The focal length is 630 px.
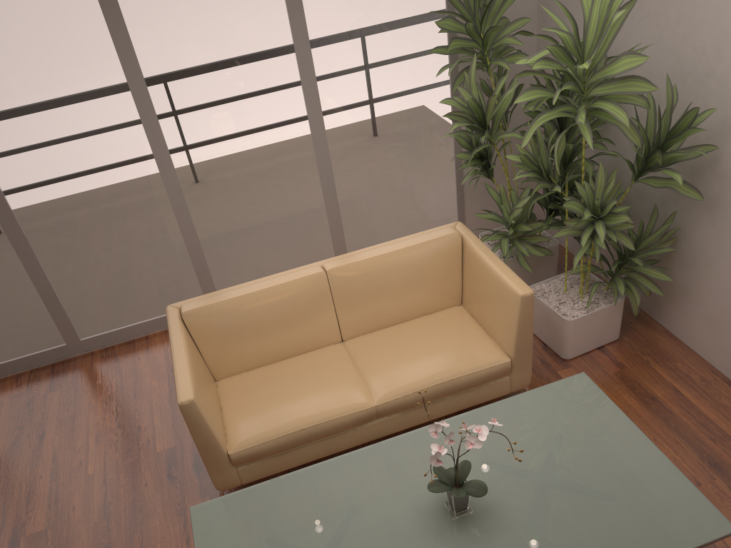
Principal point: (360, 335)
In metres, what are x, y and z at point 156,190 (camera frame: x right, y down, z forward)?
(-1.33, -0.94, 4.10)

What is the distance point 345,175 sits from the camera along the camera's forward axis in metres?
4.45

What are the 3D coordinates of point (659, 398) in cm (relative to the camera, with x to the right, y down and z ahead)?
(165, 35, 348)

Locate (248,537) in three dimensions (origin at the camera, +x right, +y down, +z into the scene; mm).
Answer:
(-440, 795, 2471)

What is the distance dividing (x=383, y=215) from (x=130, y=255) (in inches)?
71.8

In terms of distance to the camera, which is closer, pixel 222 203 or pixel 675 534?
pixel 675 534

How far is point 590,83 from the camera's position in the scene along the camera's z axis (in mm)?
2831

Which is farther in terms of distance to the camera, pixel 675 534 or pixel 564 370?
pixel 564 370

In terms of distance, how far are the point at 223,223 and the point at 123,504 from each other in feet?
6.46

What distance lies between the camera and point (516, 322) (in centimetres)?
319

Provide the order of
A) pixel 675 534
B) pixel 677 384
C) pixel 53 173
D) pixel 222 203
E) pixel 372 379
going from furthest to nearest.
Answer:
pixel 222 203
pixel 53 173
pixel 677 384
pixel 372 379
pixel 675 534

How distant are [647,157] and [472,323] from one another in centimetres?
122

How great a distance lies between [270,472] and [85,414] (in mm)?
1581

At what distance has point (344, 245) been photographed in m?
4.76

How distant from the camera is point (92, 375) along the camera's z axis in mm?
4381

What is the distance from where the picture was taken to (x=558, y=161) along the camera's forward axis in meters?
3.22

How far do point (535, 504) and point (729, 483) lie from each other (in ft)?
4.08

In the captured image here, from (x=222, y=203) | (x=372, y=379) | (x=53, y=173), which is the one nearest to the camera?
(x=372, y=379)

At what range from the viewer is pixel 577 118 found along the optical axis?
2.79 m

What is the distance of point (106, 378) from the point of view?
4.33 metres

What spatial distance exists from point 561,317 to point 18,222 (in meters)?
3.39

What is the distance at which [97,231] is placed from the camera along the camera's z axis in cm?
413
